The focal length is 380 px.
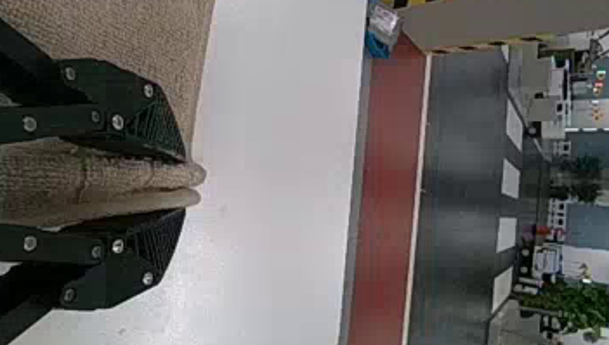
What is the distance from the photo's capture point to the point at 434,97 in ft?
10.18

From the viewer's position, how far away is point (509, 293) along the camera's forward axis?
7005 mm

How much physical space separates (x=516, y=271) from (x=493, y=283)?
2473 mm

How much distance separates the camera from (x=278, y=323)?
28.9cm

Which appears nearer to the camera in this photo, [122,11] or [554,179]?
[122,11]

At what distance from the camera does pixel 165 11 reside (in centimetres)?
20.6

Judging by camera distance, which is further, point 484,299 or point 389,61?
point 484,299

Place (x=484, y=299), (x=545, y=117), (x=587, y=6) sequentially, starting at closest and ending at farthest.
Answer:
(x=587, y=6)
(x=484, y=299)
(x=545, y=117)

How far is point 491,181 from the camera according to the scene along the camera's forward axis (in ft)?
16.93

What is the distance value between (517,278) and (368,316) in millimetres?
7156

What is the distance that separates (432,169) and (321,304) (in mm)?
2997

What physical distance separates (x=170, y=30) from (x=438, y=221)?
3389 mm

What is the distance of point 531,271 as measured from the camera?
7.88 m

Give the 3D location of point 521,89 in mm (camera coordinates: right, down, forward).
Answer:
(3546, -1360, 6080)

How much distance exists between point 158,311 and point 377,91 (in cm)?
216.7

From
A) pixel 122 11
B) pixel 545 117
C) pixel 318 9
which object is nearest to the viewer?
pixel 122 11

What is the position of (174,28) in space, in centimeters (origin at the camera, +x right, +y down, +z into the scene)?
(-7.2, -8.0, 21.1)

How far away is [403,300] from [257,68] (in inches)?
109.65

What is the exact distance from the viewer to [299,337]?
309 mm

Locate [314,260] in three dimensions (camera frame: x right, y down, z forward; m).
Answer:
(0.009, 0.077, 0.325)

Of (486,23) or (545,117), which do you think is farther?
(545,117)

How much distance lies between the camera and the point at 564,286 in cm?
752.6

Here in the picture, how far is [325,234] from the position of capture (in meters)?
0.34
